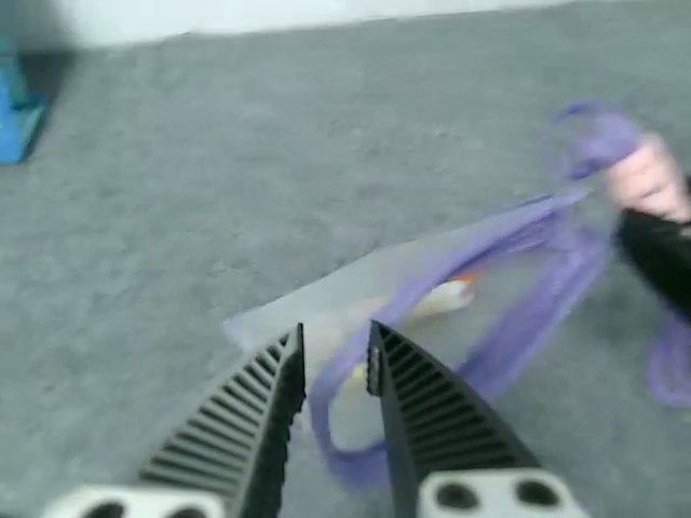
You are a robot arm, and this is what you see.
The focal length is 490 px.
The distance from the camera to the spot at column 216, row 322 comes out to 0.336 m.
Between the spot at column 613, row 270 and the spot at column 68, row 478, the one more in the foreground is the spot at column 68, row 478.
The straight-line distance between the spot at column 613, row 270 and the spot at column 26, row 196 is 0.453 m.
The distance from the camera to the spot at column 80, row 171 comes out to 0.403 m.
